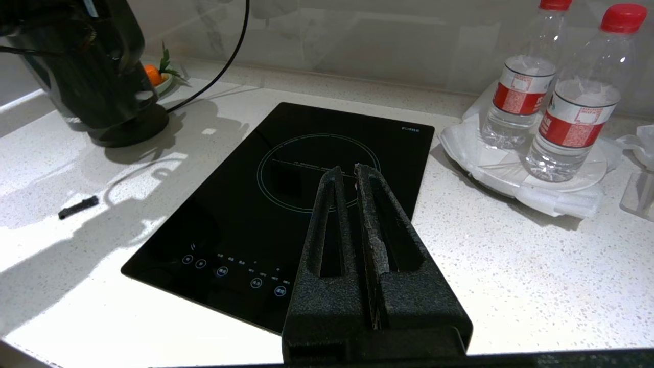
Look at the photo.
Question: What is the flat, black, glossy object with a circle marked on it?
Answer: It is an electric cooktop with touch controls.

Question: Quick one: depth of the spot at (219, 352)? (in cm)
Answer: Estimated at 32.3 cm.

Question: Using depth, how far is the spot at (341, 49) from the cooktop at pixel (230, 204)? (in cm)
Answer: I get 37.6 cm.

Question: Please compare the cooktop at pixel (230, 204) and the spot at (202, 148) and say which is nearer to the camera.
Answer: The cooktop at pixel (230, 204) is the nearer one.

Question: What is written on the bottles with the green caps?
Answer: The bottle caps are red, not green.

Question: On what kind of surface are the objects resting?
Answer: A white, speckled countertop.

